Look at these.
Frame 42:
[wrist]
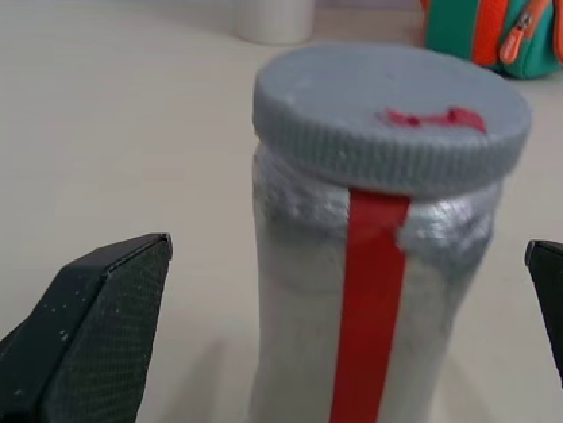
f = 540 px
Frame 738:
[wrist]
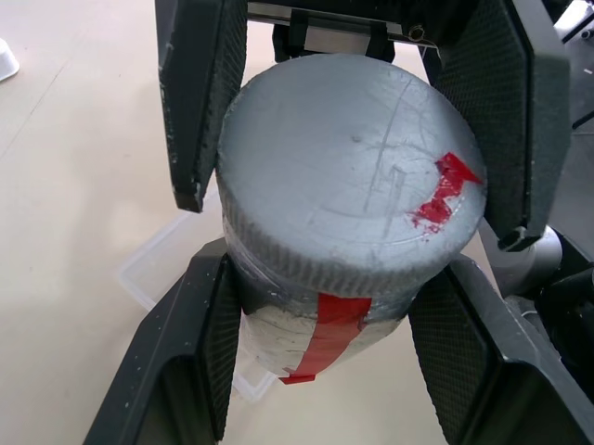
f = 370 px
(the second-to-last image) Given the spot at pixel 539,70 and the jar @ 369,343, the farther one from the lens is the spot at pixel 539,70.
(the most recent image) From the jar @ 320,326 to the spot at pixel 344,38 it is 9 centimetres.
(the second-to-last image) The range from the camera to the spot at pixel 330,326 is 9 centimetres.
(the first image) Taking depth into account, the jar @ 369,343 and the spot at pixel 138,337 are 4 centimetres apart.
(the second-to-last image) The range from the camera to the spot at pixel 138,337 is 9 centimetres.
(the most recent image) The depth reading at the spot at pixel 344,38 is 11 centimetres.
